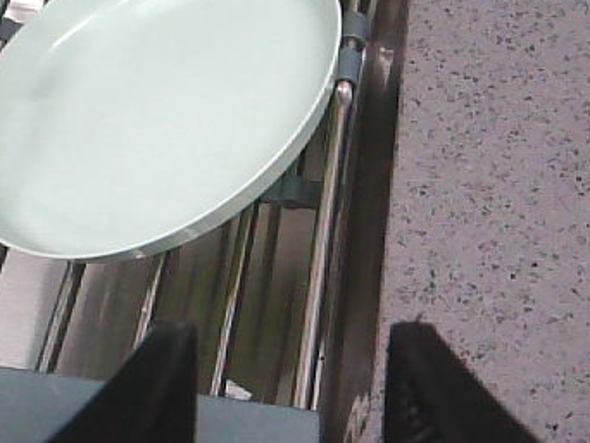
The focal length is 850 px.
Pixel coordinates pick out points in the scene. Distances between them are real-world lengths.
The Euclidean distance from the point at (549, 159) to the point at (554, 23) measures 2.7 in.
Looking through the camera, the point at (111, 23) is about 16.1 in away.
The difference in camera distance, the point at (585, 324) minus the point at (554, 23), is -2.4 in.
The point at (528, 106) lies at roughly 12.9 in from the camera.
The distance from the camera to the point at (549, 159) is 12.5 in.
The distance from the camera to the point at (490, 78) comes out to 13.2 in.
